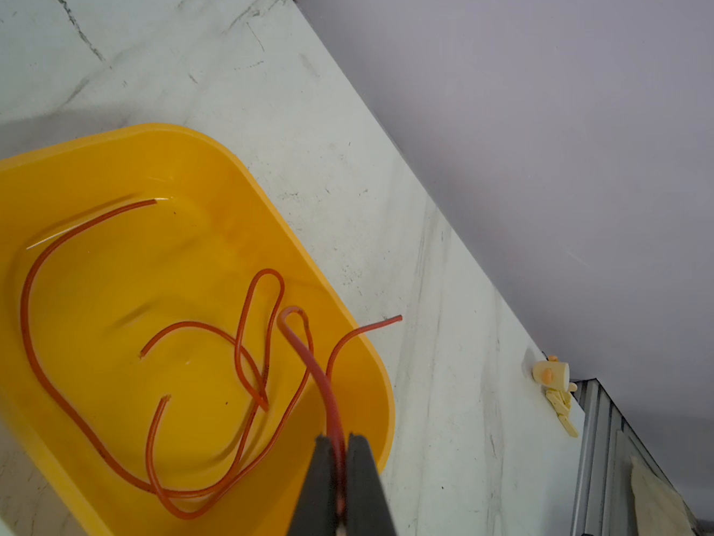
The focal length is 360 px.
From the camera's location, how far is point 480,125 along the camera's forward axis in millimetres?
481

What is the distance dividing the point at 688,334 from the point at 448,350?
1.057 ft

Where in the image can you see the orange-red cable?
(318,376)

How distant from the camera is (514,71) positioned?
430 millimetres

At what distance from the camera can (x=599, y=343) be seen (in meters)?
0.542

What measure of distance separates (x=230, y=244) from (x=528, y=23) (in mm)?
394

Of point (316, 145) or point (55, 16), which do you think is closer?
point (55, 16)

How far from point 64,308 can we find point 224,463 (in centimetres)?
12.9

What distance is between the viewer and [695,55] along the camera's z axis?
0.347 m

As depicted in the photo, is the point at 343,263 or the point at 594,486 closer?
the point at 343,263

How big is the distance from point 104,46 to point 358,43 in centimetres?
34.4

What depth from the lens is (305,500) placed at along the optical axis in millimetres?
72

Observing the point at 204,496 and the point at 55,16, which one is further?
the point at 55,16

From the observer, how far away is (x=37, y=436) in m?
0.138

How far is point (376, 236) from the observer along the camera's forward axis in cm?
39.7

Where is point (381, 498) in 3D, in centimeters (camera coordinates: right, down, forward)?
(0.5, 4.2, 7.4)

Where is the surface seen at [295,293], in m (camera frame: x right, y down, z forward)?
(-0.046, 0.017, 0.267)

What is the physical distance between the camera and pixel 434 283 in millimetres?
427
